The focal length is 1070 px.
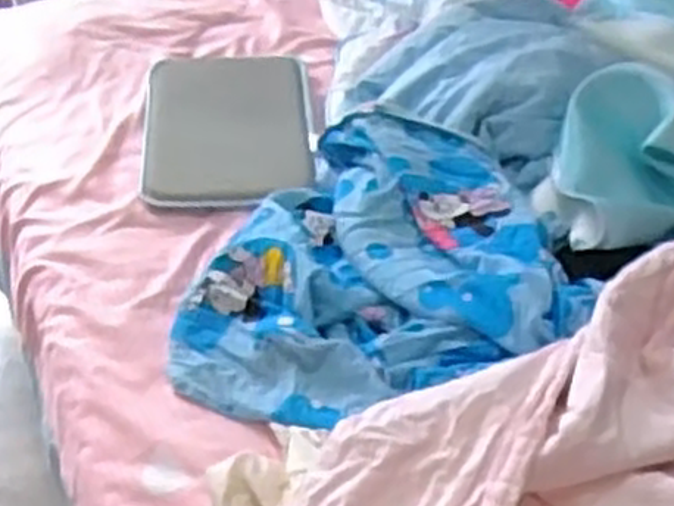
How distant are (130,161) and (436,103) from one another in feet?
1.43

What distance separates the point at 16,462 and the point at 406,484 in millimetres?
1033

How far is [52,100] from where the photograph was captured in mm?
1699

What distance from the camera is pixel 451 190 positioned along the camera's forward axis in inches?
50.01

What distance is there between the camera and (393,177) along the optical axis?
128.8cm

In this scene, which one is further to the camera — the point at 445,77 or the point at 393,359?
the point at 445,77

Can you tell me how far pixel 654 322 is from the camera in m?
1.08

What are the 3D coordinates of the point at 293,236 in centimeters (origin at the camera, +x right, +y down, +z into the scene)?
(-5.1, -2.0, 125.7)

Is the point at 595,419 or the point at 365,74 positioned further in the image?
the point at 365,74

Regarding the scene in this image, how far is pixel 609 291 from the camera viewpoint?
1058 mm

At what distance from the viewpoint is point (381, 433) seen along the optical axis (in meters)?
0.95

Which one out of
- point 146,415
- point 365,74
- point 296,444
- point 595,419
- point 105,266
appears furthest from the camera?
point 365,74

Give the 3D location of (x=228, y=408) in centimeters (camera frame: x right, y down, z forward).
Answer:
(-11.4, 16.4, 112.8)

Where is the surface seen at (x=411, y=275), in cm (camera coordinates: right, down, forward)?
(8.3, 2.6, 118.4)

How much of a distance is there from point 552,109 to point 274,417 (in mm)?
594

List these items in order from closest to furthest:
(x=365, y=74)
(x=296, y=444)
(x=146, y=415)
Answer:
(x=296, y=444)
(x=146, y=415)
(x=365, y=74)

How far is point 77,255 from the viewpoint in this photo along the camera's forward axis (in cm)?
136.7

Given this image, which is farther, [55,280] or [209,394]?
[55,280]

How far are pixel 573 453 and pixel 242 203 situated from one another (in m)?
0.64

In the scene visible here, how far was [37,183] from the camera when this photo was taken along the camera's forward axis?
1.52 metres

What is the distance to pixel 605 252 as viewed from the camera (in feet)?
4.06

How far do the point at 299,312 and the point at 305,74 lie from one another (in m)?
0.61

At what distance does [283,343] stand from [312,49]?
804mm
